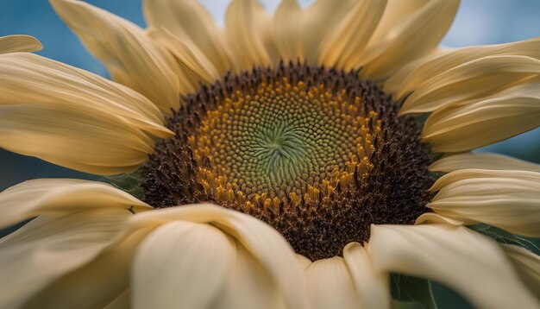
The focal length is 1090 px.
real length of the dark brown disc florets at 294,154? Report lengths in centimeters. I make the dark brown disc florets at 294,154 about 9.1 centimeters.
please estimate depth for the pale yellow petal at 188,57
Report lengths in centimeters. About 40.5 centimeters from the camera.
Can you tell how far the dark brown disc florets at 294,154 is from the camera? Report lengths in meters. It's about 0.372 meters away.
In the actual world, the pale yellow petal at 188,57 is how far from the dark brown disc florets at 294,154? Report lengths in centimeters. It's about 6.3 centimeters.
